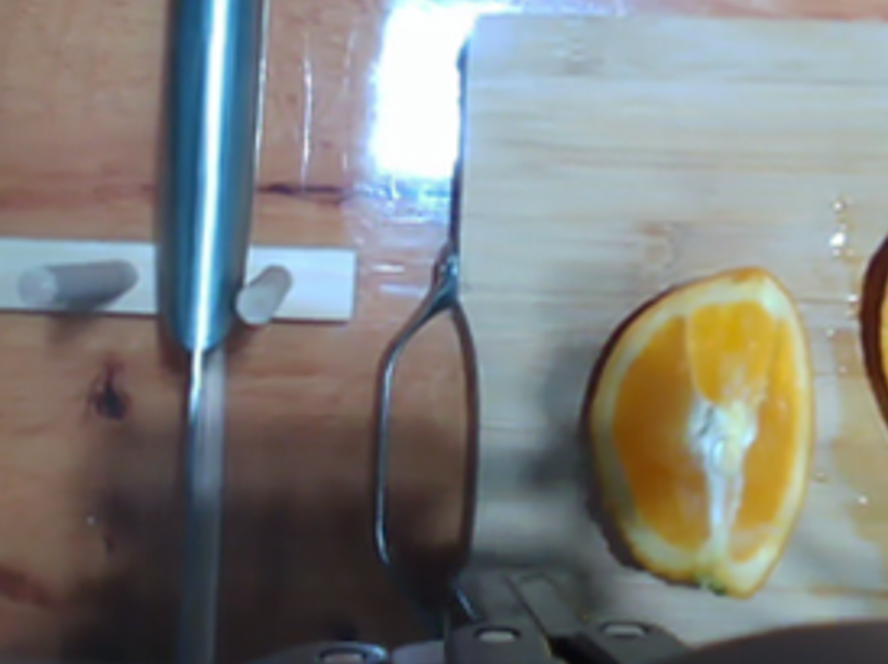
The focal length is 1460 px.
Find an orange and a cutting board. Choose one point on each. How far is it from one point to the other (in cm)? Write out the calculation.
Orange: at (701, 400), depth ~ 35.6 cm
Cutting board: at (695, 147), depth ~ 38.7 cm
Gap across the image ~ 6.4 cm
Depth gap = 38.7 - 35.6 = 3.1 cm
Straight-line distance = sqrt(gap across the image**2 + depth gap**2) = sqrt(6.4**2 + 3.1**2) = 7.1 cm
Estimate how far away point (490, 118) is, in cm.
39.1
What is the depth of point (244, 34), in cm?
36.8
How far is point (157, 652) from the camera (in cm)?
41.5
